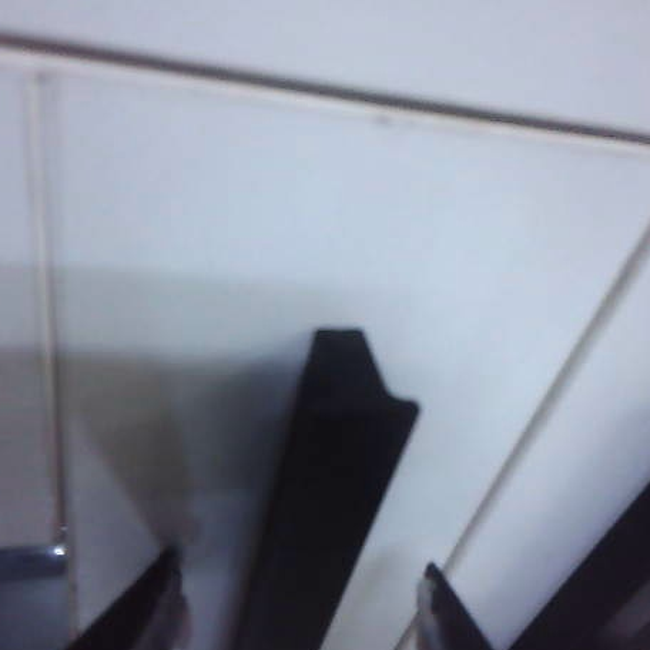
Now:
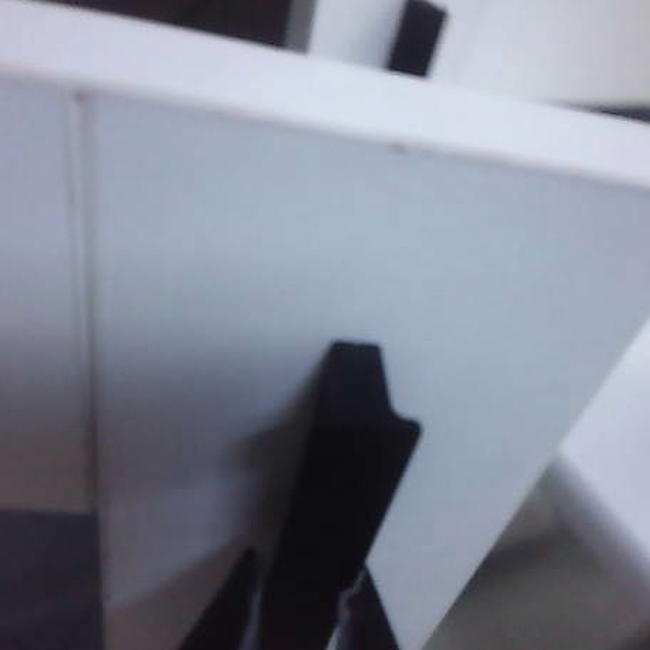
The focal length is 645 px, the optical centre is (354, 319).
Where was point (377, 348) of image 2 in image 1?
moved
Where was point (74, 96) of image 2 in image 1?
moved
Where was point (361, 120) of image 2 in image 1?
moved
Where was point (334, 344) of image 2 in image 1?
moved
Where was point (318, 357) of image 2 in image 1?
moved
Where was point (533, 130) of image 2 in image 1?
moved
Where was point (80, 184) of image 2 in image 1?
moved
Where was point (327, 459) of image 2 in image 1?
moved
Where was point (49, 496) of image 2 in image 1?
moved
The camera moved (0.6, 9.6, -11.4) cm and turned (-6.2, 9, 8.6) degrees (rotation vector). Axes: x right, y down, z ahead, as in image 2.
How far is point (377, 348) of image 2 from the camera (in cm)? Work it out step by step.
Same point in image 1: it moved, so can't triangulate
Depth by eye ≈ 8.5 cm
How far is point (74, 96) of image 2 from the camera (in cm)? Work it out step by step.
Same point in image 1: it moved, so can't triangulate
Depth by eye ≈ 6.0 cm
